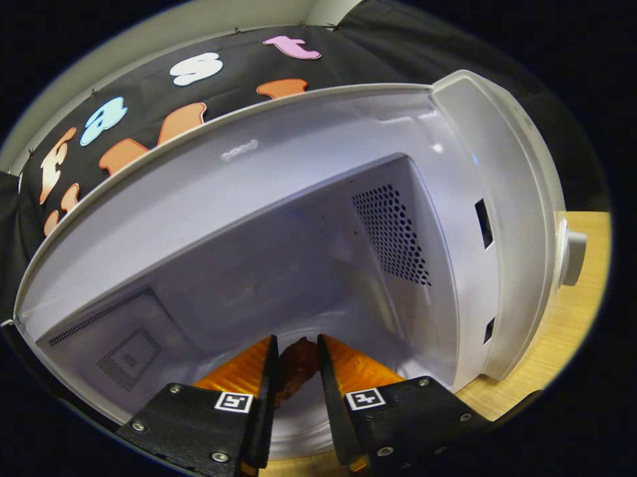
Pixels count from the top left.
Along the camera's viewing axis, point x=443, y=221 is 7 centimetres out.
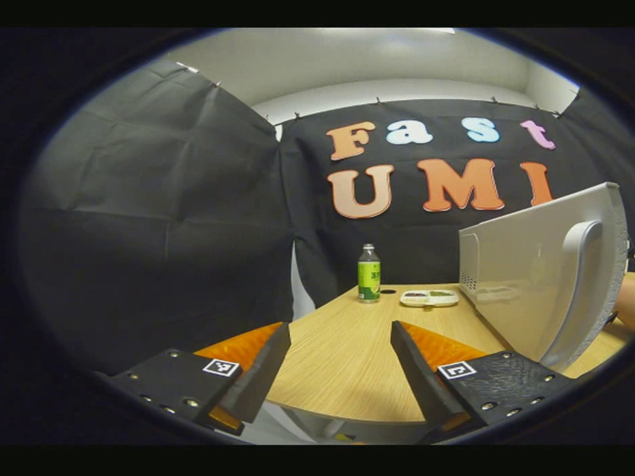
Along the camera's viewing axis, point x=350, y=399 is 16 centimetres out.
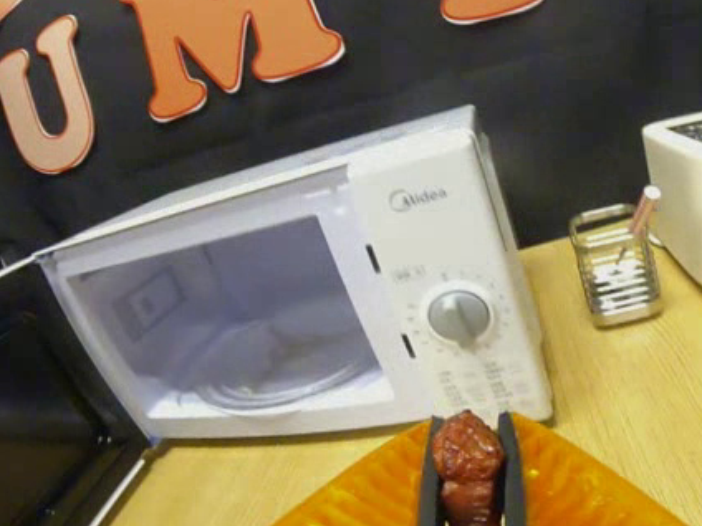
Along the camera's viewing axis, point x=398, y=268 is 33 centimetres out.
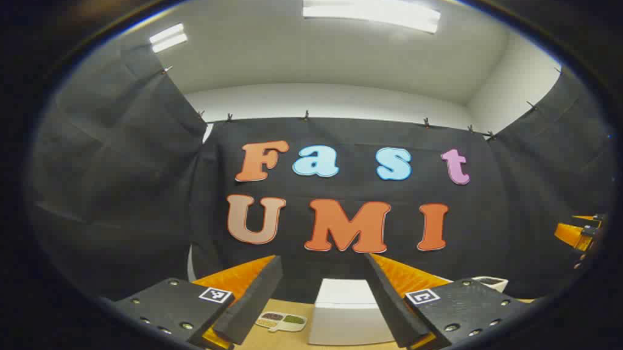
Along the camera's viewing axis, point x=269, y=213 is 93 centimetres out.
